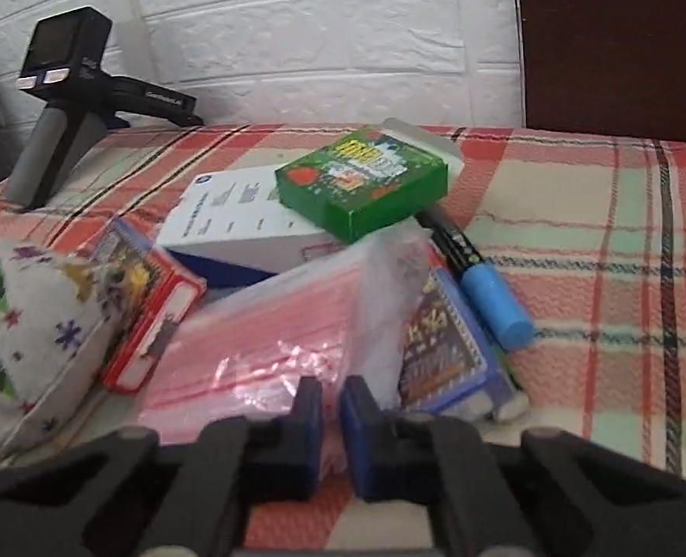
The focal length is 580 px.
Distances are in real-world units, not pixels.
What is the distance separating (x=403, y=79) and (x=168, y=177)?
20.3 cm

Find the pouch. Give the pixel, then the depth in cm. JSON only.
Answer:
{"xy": [22, 334], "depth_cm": 20.1}

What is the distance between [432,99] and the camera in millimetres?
446

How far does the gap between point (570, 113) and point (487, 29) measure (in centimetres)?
8.9

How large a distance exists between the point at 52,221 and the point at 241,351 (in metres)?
0.30

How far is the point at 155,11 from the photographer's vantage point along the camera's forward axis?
494mm

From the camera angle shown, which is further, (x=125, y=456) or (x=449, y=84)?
(x=449, y=84)

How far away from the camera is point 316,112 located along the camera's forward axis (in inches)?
19.51

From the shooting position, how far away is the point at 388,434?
0.10 m

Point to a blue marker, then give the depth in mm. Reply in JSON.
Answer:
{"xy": [486, 288], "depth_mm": 229}

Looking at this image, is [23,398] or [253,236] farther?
[253,236]

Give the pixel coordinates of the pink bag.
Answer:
(261, 345)

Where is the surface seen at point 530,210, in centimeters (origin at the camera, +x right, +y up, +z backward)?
(10.2, 3.6, -30.1)

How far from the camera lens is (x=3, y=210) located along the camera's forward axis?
0.44 metres

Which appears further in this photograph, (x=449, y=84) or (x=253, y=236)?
(x=449, y=84)

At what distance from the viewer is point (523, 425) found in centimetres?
18.7

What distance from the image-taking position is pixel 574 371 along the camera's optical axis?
20.1 cm

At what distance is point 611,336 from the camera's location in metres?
0.21

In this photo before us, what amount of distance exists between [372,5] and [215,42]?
0.16m

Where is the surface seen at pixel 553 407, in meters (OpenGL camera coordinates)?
(0.074, -0.046, -0.190)
